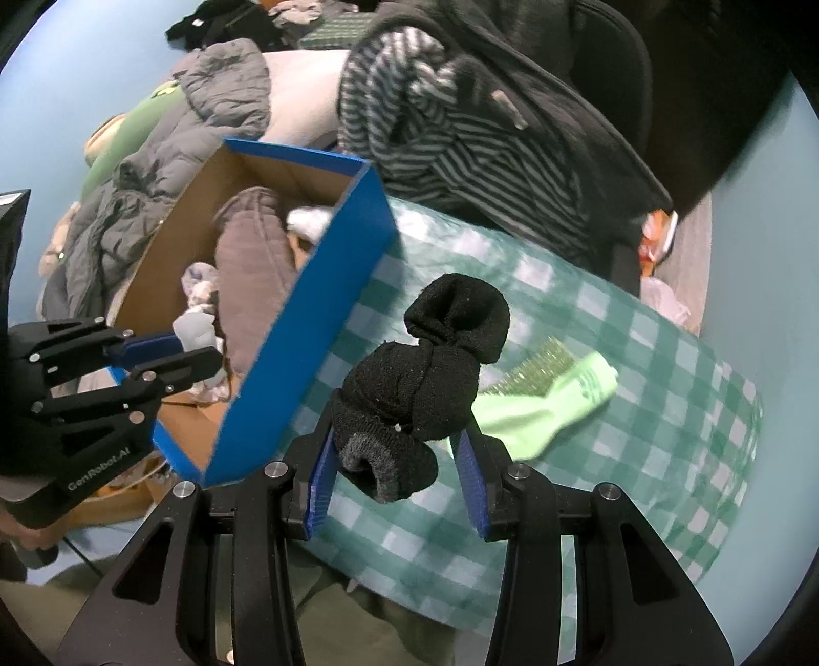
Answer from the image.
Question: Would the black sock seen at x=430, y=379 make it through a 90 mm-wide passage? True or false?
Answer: True

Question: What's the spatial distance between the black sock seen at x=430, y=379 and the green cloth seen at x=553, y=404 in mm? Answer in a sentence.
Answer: The direct distance between the black sock seen at x=430, y=379 and the green cloth seen at x=553, y=404 works out to 175 mm.

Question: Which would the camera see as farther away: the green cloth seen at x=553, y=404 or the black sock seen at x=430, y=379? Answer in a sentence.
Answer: Of the green cloth seen at x=553, y=404 and the black sock seen at x=430, y=379, the more distant from the viewpoint is the green cloth.

